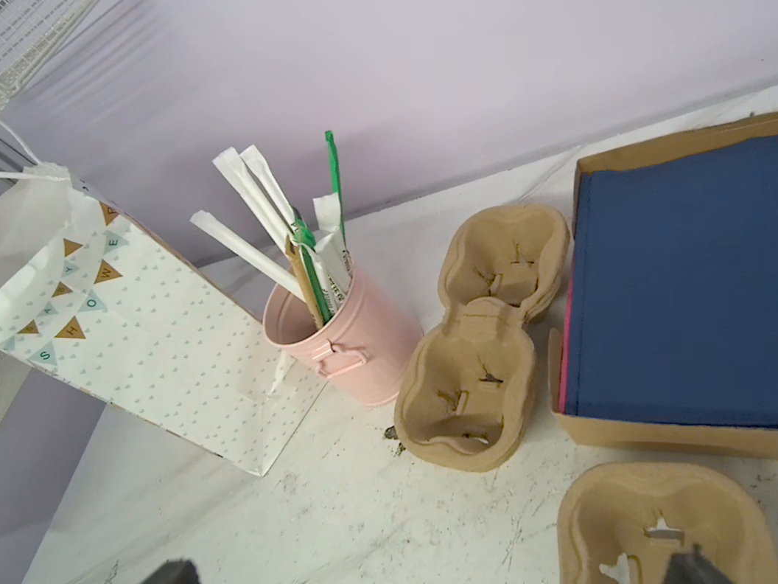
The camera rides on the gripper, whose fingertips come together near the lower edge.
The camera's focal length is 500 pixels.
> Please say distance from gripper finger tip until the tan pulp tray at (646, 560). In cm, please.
The tan pulp tray at (646, 560) is 25.8 cm away.
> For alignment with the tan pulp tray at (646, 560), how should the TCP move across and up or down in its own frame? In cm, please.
Aligning the claw with the tan pulp tray at (646, 560) in the gripper's frame takes 13.3 cm to the right and 17.5 cm down.
